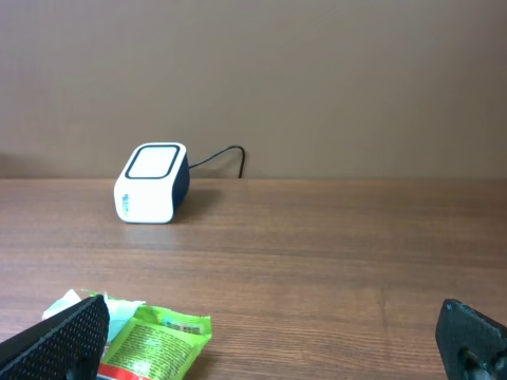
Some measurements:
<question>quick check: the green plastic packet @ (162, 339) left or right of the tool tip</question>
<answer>It's left for the green plastic packet @ (162, 339).</answer>
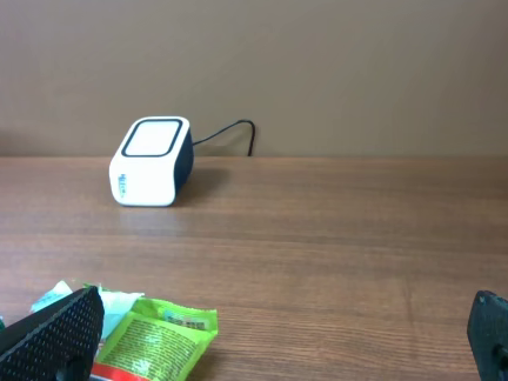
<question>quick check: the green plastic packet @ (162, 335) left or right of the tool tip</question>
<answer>It's left for the green plastic packet @ (162, 335).</answer>
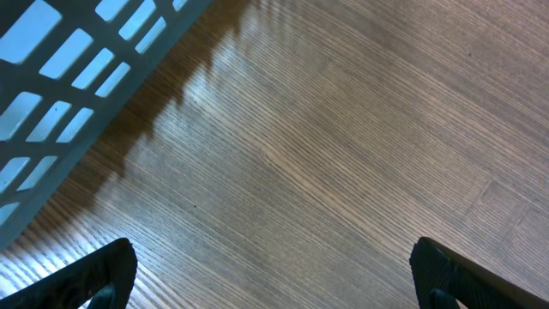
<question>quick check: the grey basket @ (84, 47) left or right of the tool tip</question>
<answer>It's left for the grey basket @ (84, 47).</answer>
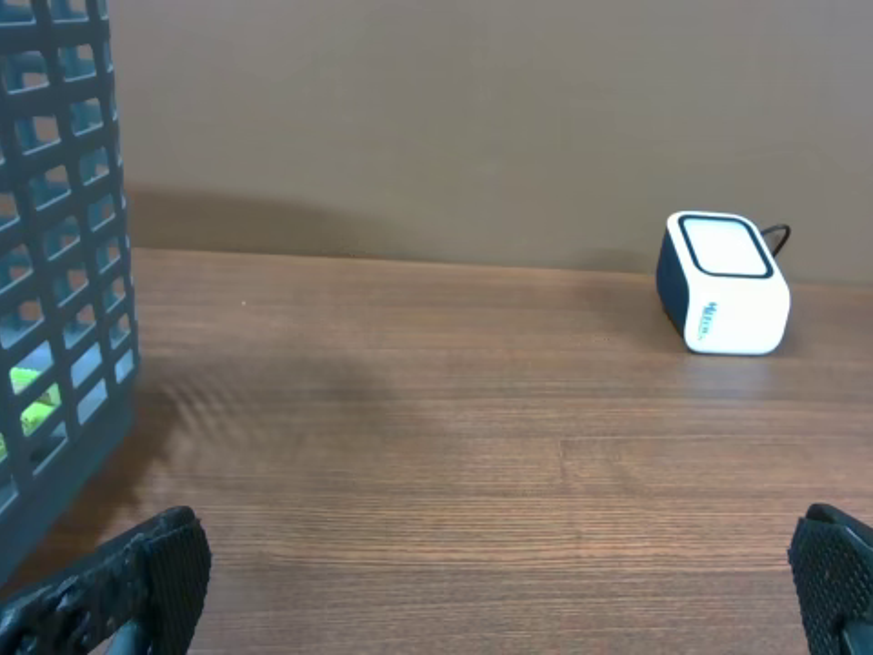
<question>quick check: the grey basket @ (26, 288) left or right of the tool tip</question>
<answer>It's left for the grey basket @ (26, 288).</answer>
